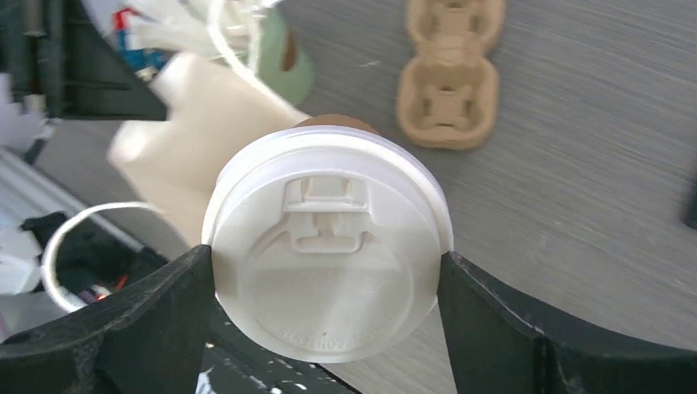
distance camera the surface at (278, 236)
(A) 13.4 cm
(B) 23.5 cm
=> A
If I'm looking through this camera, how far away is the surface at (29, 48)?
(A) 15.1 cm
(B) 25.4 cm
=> B
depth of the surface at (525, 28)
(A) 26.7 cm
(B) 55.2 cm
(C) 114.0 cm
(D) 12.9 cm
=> B
